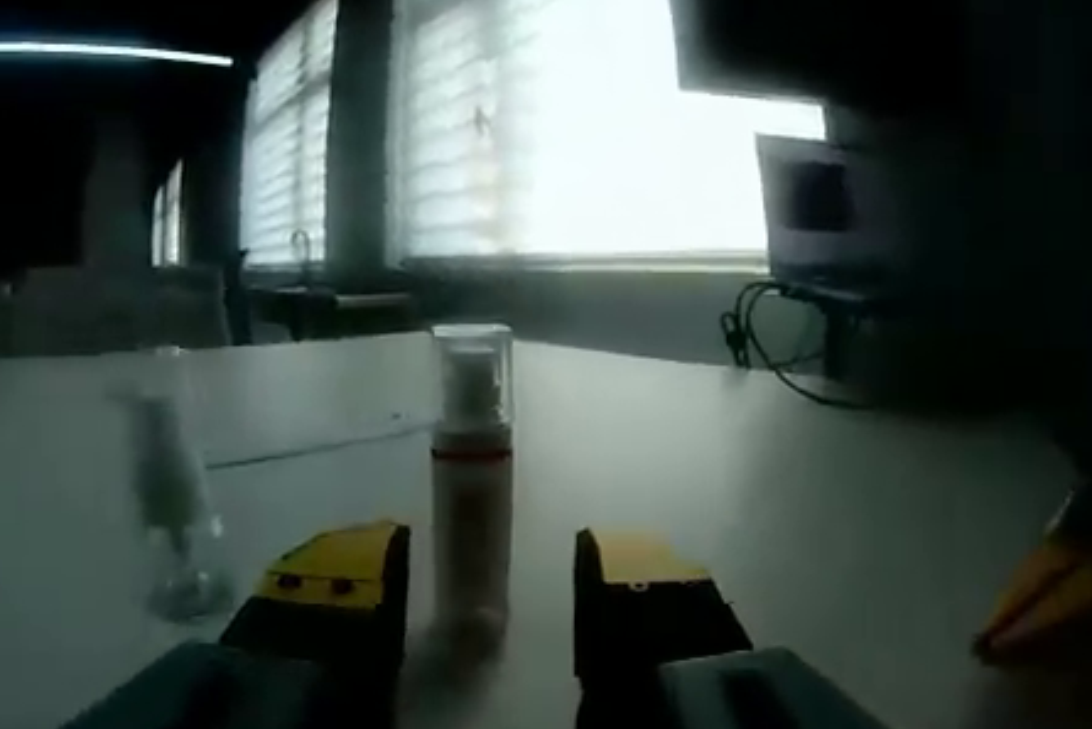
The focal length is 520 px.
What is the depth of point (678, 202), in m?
1.23
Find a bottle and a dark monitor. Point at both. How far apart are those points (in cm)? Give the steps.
Bottle: at (472, 438), depth ≈ 16.8 cm
Dark monitor: at (806, 11), depth ≈ 62.7 cm
Difference across the image ≈ 77.7 cm
Depth difference = 62.7 - 16.8 = 45.9 cm
Straight-line distance = √(difference across the image² + depth difference²) = √(77.7² + 45.9²) = 90.2 cm
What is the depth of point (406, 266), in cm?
207.1
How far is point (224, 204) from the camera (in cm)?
403.0
